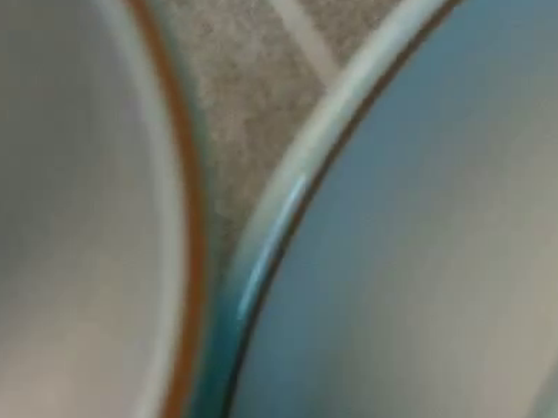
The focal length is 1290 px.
Weighing point x=109, y=32 against point x=463, y=86 for camera distance, the nearer is point x=109, y=32.
Point x=180, y=69 appears at a camera distance of 153 millimetres.
From the viewpoint of this photo, point x=553, y=47 is 149 millimetres away.
